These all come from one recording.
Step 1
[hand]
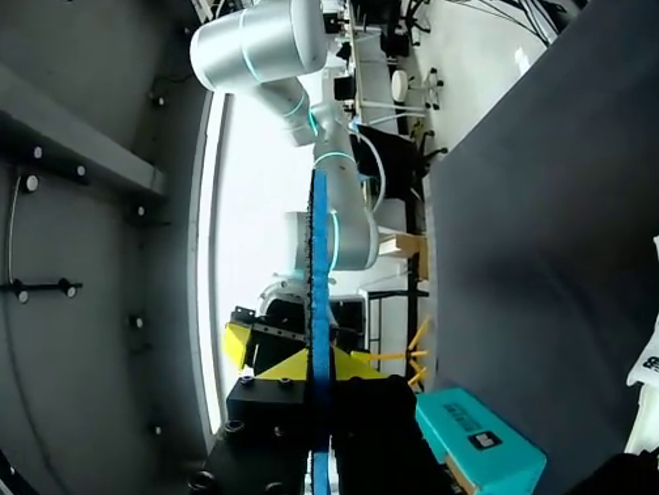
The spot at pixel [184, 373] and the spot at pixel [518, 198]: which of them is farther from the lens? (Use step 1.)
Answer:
The spot at pixel [184, 373] is the farther one.
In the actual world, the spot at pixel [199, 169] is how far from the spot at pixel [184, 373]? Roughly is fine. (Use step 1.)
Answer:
Looks like 2.5 m.
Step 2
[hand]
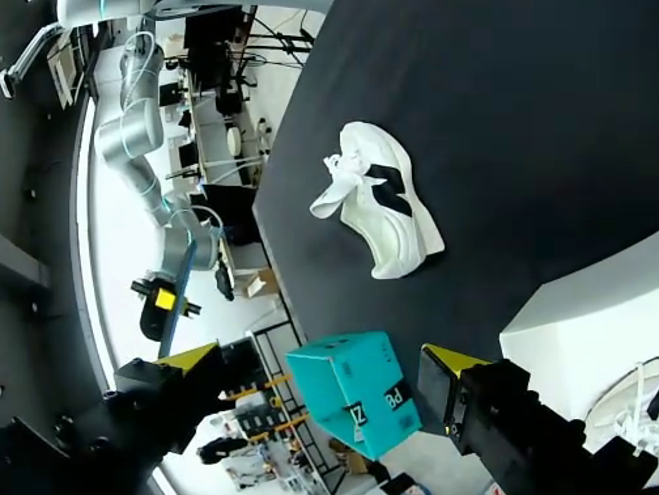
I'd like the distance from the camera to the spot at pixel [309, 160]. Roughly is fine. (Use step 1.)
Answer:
Approximately 3.3 m.
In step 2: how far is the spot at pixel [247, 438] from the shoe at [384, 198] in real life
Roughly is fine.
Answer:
Roughly 2.9 m.
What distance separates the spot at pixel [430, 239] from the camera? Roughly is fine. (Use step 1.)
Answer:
About 0.9 m from the camera.
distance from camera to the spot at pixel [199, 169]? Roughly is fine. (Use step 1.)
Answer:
The depth is 2.9 m.
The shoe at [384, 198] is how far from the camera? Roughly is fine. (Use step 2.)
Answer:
The camera is 0.4 m from the shoe at [384, 198].
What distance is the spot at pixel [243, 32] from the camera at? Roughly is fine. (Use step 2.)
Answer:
It's roughly 1.0 m from the lens.
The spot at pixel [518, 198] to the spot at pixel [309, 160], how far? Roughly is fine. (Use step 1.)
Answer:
Roughly 3.1 m.
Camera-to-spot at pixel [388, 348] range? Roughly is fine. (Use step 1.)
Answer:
Maybe 3.1 m.
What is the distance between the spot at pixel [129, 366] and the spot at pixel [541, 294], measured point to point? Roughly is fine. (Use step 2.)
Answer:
Roughly 0.4 m in a straight line.
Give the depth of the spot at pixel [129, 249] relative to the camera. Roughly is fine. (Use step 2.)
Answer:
It's 2.9 m away.
